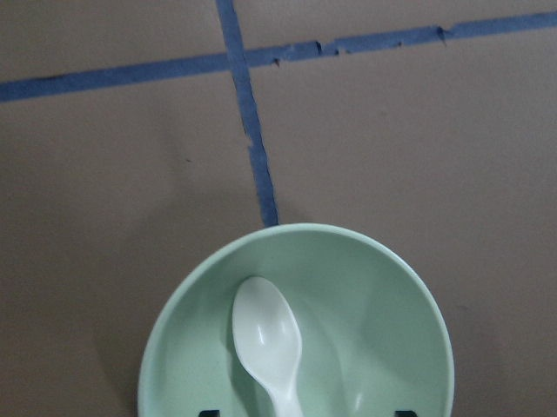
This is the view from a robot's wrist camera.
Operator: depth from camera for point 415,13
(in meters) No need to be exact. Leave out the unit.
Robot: 0.26
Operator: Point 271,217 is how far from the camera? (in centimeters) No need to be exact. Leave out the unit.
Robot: 24
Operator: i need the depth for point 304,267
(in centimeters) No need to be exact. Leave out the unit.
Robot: 22
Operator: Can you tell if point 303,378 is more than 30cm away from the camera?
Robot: No
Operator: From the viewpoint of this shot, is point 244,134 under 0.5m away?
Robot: Yes
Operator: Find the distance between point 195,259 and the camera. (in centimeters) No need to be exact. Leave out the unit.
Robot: 23
